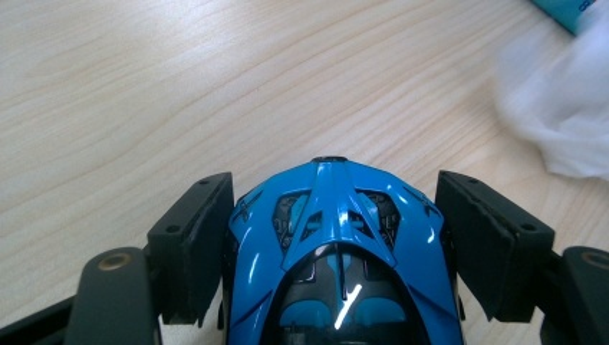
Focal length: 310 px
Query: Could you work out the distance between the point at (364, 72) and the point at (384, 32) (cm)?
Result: It comes to 3.5cm.
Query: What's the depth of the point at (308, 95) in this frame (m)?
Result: I'd estimate 0.155m.
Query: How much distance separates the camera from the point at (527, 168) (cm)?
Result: The depth is 14.8cm.
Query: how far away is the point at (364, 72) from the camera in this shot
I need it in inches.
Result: Approximately 6.5in.
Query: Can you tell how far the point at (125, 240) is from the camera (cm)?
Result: Somewhere near 11.7cm.
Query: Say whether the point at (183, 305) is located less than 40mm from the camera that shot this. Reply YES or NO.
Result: NO
